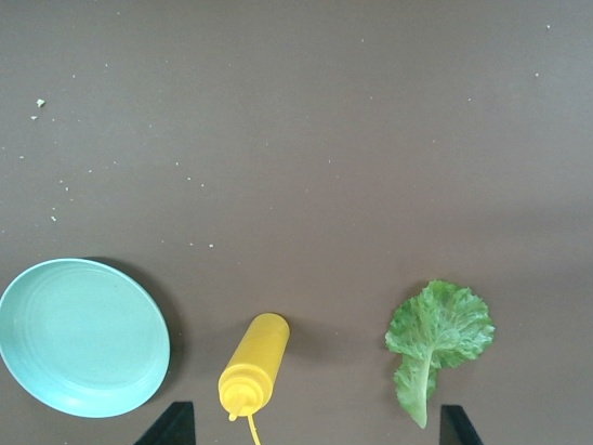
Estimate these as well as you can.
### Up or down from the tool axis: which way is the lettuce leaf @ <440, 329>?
Go down.

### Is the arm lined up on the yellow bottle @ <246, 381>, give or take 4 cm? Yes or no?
no

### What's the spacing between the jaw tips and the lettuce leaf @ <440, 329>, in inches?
It measures 13.3 in.

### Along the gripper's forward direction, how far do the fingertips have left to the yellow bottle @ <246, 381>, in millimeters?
Estimated 182 mm.

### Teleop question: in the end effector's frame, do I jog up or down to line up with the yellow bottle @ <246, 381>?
Shift down.

